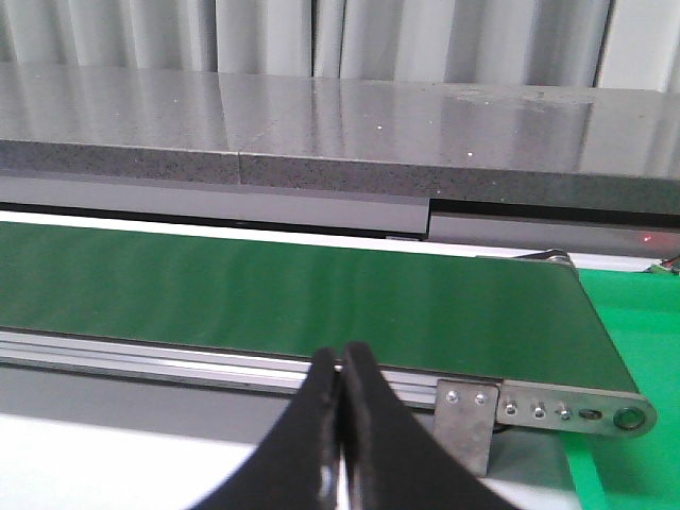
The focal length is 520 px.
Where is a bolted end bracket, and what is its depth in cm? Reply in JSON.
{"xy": [465, 406], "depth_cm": 29.8}
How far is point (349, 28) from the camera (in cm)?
114.7
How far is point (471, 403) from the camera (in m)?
0.297
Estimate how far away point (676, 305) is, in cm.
47.7
